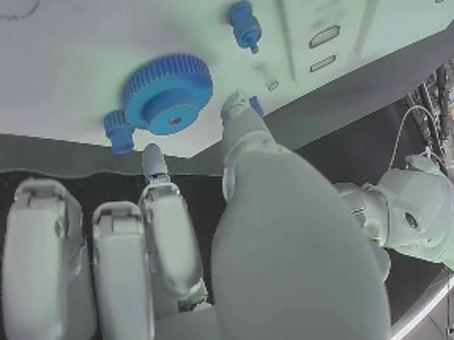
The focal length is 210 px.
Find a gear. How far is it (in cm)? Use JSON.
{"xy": [169, 93], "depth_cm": 11.8}
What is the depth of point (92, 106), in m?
0.12
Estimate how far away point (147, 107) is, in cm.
12.3
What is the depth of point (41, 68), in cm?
7.6
